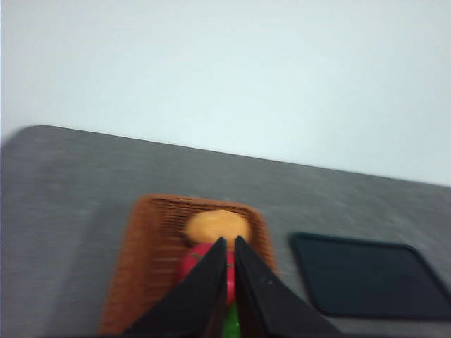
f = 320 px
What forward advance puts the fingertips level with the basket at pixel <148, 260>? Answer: 10.2 in.
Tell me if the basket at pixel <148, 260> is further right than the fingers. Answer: No.
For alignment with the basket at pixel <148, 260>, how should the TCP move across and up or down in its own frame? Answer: Left: 4.4 in and down: 7.8 in.
